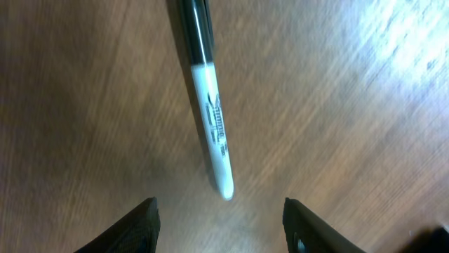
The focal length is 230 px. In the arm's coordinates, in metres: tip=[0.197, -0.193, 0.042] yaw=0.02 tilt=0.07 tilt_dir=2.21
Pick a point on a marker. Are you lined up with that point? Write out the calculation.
Marker: pixel (195, 16)
Where the gripper would land: (225, 156)
Error right in the image: about -0.015 m
Error up in the image: about 0.076 m
Image right, in the arm's axes = (cos(yaw), sin(yaw)) = (cos(0.02), sin(0.02)) = (1.000, 0.020)
Image up, in the arm's axes = (-sin(yaw), cos(yaw)) = (-0.020, 1.000)
Move = error right * image right + error up * image up = -0.015 * (1.000, 0.020) + 0.076 * (-0.020, 1.000) = (-0.017, 0.076) m
Target = tip + move = (0.197, -0.193) + (-0.017, 0.076) = (0.180, -0.117) m
Distance to move = sqrt((-0.017)^2 + 0.076^2) = 0.078 m
Lined up (within 0.02 m)? 0.078 >= 0.02, so no
